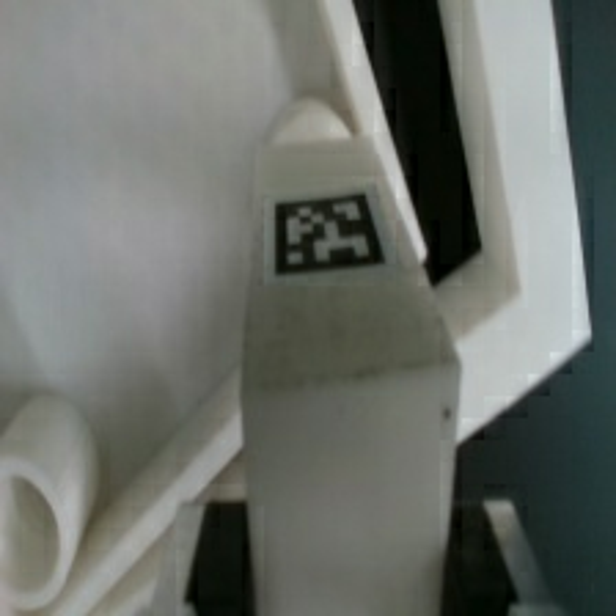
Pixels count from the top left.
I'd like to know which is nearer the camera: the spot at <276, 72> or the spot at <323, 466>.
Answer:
the spot at <323, 466>
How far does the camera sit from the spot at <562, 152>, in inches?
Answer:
5.1 in
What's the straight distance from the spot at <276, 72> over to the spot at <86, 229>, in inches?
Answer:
2.9 in
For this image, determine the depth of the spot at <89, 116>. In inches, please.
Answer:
5.7 in
